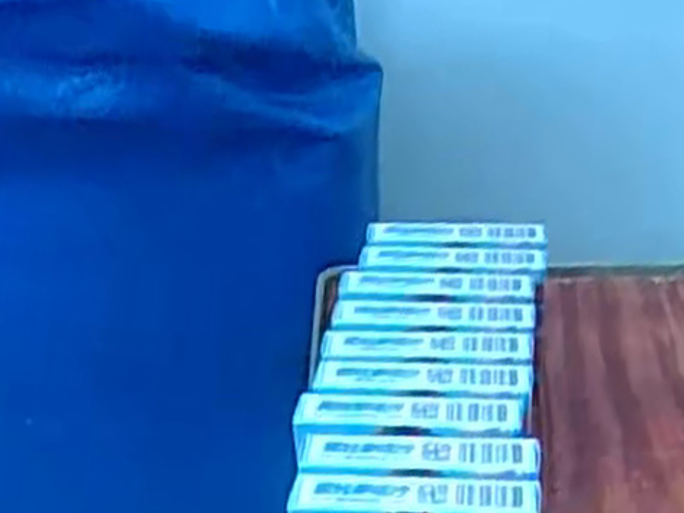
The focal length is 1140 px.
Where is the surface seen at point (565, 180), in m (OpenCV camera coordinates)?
(0.231, -0.079, 1.174)

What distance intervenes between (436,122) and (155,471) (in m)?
0.377

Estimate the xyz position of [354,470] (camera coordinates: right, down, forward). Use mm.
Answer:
(5, 82, 434)

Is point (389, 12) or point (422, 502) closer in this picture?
point (422, 502)

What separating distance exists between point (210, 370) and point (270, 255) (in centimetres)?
13.3

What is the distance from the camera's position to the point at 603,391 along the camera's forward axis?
0.572 metres

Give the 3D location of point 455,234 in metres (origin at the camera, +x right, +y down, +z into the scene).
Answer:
(0.058, -0.012, 0.584)

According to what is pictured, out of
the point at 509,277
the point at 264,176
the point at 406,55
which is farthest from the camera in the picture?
the point at 406,55

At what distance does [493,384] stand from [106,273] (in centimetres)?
39.1

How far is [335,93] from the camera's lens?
2.390ft

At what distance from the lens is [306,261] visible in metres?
0.799

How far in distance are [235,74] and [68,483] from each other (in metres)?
0.439

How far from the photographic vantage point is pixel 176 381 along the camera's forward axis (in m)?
0.885

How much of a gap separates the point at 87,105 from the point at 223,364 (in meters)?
0.273

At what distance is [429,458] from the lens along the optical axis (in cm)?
43.7

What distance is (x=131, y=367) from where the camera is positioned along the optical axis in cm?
87.1

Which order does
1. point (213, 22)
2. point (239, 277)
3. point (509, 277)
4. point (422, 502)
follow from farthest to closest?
point (239, 277) > point (213, 22) > point (509, 277) > point (422, 502)

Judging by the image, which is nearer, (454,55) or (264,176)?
(264,176)

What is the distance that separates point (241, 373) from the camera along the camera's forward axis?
887 millimetres

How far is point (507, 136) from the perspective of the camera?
1.099 meters

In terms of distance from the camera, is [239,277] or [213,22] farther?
[239,277]

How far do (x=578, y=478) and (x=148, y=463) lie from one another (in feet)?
1.679

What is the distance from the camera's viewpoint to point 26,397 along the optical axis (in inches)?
35.44
